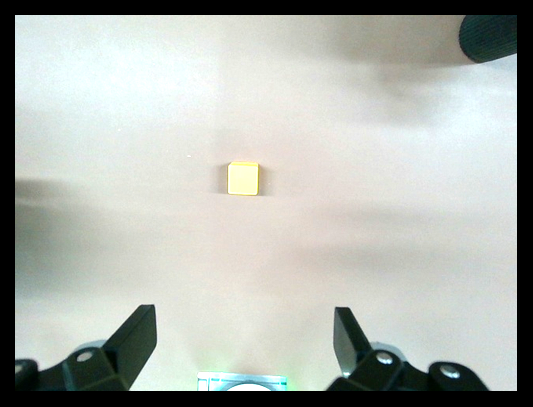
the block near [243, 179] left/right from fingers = left 3 cm
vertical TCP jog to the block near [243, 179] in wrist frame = up 6 cm
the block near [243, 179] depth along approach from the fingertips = 36 cm
